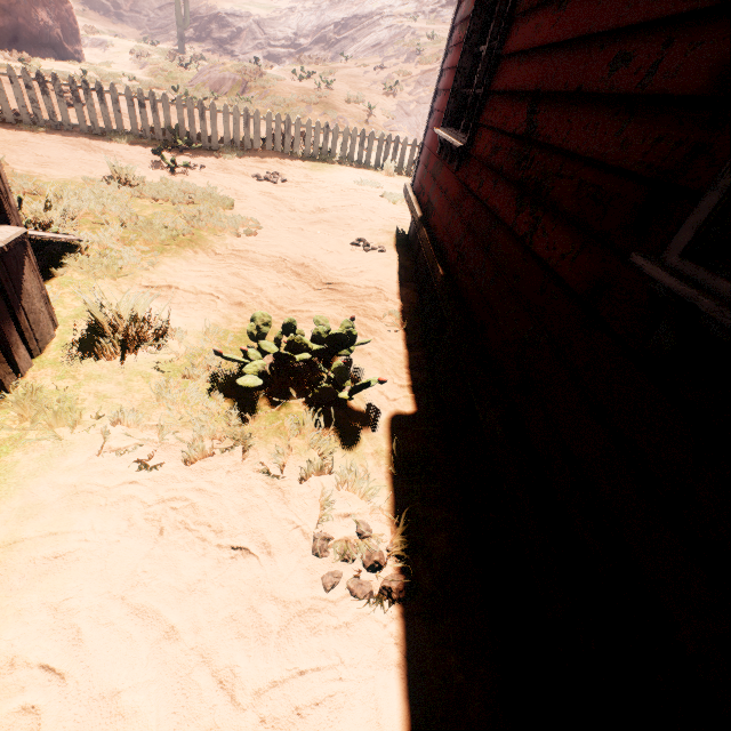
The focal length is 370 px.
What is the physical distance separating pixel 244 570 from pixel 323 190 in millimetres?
7834

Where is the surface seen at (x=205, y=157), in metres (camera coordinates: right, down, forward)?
(-3.81, -4.95, 8.69)

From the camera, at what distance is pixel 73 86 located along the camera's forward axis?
25.3 ft

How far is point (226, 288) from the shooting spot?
4055 mm

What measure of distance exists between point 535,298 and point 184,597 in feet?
7.18

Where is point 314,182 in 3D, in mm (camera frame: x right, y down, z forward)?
(-1177, -4244, 8461)

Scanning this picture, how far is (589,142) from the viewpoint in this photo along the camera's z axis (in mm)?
1516

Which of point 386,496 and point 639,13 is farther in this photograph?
point 386,496

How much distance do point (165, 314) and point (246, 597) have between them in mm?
2646

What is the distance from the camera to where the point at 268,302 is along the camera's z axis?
401 centimetres

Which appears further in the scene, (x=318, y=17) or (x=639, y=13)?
(x=318, y=17)

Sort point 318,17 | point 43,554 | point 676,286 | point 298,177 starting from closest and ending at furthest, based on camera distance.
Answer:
point 676,286, point 43,554, point 298,177, point 318,17

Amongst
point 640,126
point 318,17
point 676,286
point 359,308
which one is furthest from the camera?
point 318,17

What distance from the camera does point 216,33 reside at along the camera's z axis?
33.7 metres

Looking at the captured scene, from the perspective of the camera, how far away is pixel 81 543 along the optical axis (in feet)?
5.97

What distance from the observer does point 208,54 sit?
107 ft

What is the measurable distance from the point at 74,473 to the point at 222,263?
3.06 meters

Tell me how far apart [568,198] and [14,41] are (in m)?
27.9

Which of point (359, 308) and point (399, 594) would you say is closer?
point (399, 594)

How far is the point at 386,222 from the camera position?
21.0 feet

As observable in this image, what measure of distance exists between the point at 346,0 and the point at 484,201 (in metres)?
45.2

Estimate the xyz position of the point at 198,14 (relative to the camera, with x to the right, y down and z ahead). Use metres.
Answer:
(-15.65, -32.85, 34.19)

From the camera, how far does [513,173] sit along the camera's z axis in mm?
2186
